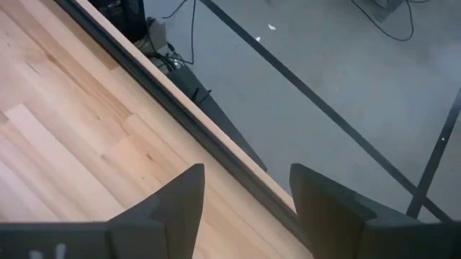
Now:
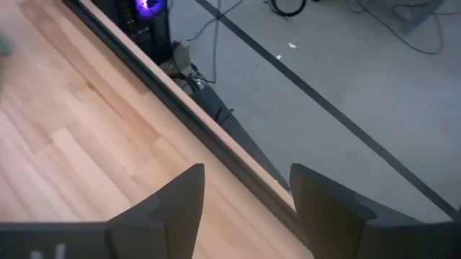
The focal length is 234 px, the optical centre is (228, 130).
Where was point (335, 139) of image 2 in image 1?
[311, 122]
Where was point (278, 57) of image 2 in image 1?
[257, 38]
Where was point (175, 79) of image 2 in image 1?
[151, 59]
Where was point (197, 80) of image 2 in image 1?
[174, 61]
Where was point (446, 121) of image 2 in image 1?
[412, 106]
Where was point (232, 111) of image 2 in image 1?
[210, 91]
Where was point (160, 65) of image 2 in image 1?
[135, 43]
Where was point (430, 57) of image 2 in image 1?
[401, 43]
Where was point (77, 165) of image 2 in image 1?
[38, 144]
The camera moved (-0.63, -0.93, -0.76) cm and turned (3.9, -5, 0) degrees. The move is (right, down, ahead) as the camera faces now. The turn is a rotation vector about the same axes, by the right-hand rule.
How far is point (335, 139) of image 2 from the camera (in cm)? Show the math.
Match in image 1: (311, 122)
Lens distortion: small
Corrected for the turn = (311, 122) rotated by (-3.9, 5, 0) degrees = (335, 138)
Disparity in y = 138 - 139 = -1 px, too small to triangulate
Depth ≈ 144.1 cm
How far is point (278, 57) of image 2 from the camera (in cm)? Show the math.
Match in image 1: (257, 38)
Lens distortion: small
Corrected for the turn = (257, 38) rotated by (-3.9, 5, 0) degrees = (277, 55)
Disparity in y = 55 - 57 = -2 px, too small to triangulate
Depth ≈ 163.2 cm
